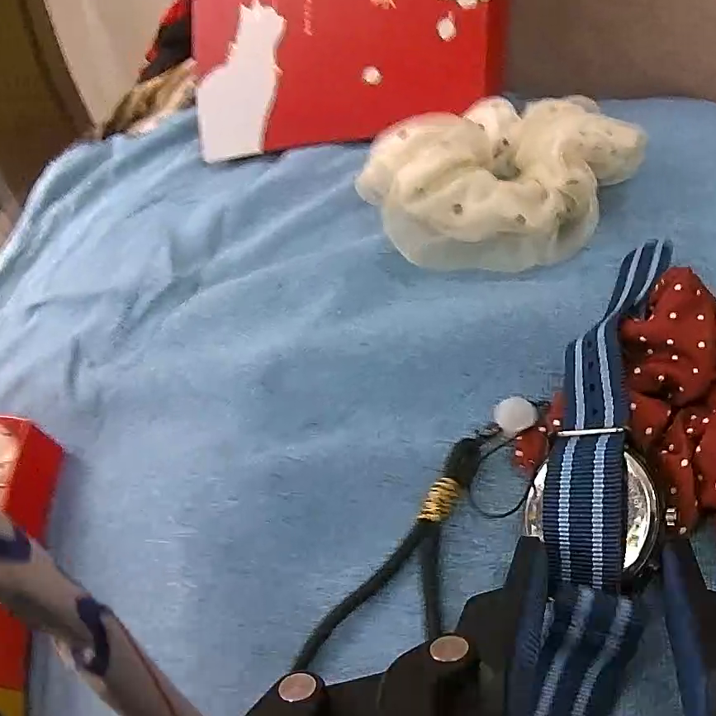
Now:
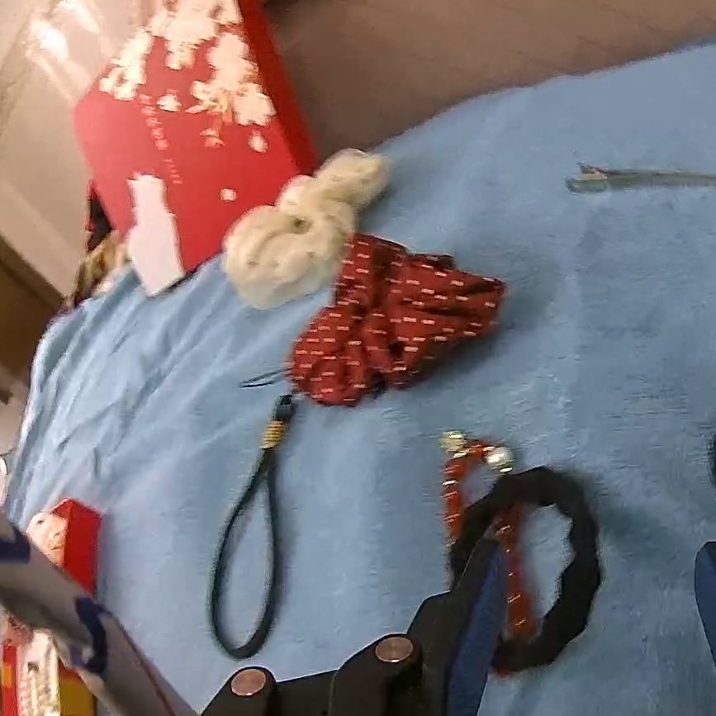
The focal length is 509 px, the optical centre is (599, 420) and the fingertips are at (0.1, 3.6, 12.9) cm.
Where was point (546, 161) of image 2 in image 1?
out of view
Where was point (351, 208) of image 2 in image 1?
[594, 180]
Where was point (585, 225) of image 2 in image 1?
out of view
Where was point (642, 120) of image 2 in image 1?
out of view
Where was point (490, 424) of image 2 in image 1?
out of view
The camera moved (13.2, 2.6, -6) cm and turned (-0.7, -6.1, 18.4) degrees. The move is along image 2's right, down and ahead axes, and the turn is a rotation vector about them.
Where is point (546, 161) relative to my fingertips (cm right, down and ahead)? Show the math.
Same point in image 1: out of view, so can't triangulate
Estimated depth ≈ 25.0 cm
Right of the camera ≈ -2.9 cm
Down from the camera ≈ -14.1 cm
Offset = (right, down, depth) − fingertips = (-2.9, -14.1, 25.0) − (0.1, 3.6, 12.9) = (-3.0, -17.7, 12.1) cm
Between the fingers? no
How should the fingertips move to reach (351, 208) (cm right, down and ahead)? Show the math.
Same point in image 1: (594, 180)
Lens distortion: too large to triangulate
Estimated depth ≈ 25.2 cm
Right of the camera ≈ -14.4 cm
Down from the camera ≈ -12.4 cm
Offset = (right, down, depth) − fingertips = (-14.4, -12.4, 25.2) − (0.1, 3.6, 12.9) = (-14.5, -16.0, 12.3) cm
Between the fingers? no
